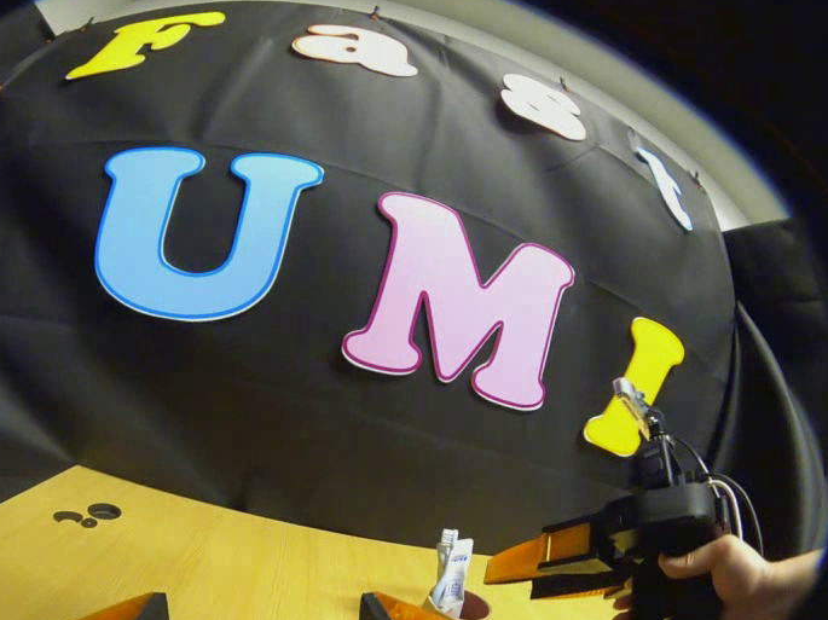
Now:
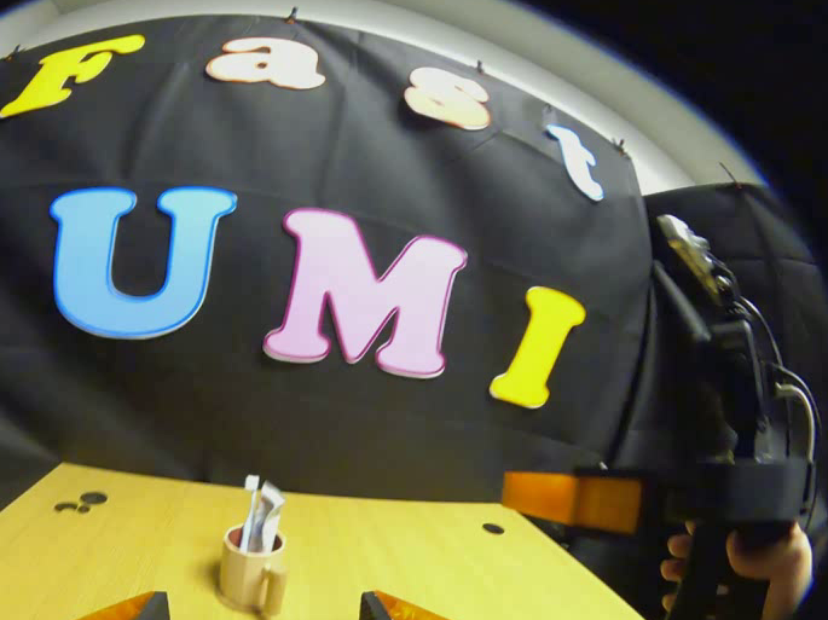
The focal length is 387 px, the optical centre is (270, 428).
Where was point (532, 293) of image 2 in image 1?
[637, 323]
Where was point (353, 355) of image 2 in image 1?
[447, 373]
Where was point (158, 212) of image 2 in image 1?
[231, 176]
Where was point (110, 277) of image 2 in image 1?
[163, 246]
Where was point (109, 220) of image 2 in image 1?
[171, 181]
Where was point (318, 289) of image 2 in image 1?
[413, 287]
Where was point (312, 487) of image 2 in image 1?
[366, 530]
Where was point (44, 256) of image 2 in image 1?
[89, 217]
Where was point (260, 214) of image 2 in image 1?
[348, 194]
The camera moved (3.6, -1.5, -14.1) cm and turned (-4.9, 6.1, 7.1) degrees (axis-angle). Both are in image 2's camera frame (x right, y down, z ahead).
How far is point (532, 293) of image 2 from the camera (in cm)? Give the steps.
Match in image 1: (637, 323)
Lens distortion: too large to triangulate
Depth ≈ 62.7 cm
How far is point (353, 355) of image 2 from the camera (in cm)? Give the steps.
Match in image 1: (447, 373)
Lens distortion: too large to triangulate
Depth ≈ 67.4 cm
